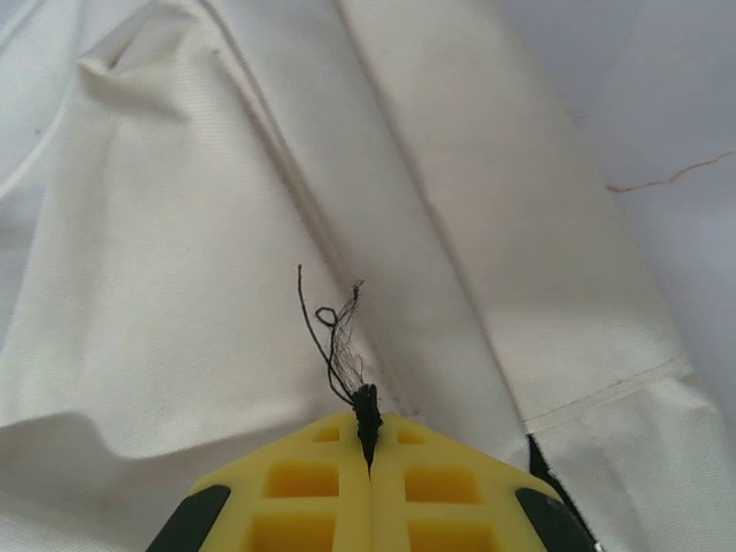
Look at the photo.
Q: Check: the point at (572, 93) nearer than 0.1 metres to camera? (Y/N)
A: N
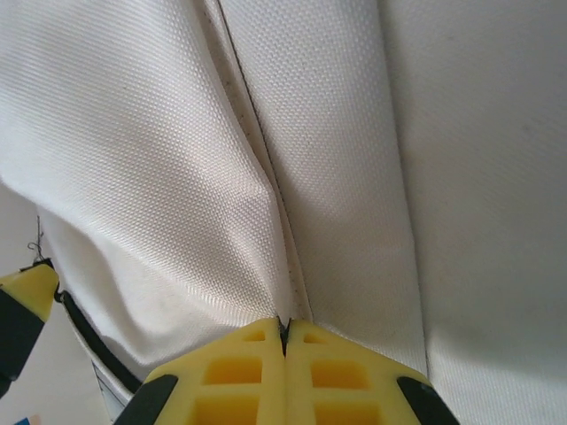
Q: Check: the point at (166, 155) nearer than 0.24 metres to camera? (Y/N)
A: Y
